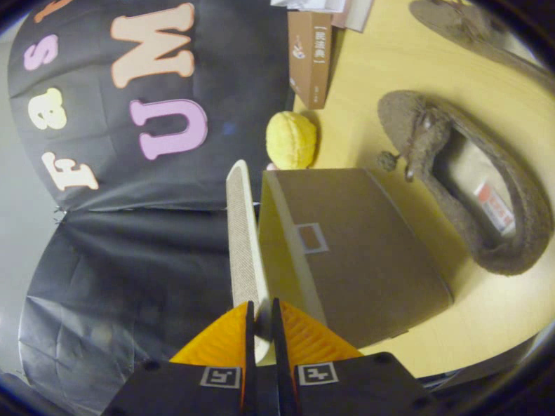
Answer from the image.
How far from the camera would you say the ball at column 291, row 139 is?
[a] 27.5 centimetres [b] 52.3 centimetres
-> b
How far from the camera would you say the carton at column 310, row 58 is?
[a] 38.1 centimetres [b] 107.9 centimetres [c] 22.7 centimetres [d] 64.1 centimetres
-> a
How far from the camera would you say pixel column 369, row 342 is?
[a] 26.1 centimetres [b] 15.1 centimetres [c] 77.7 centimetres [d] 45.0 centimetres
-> b
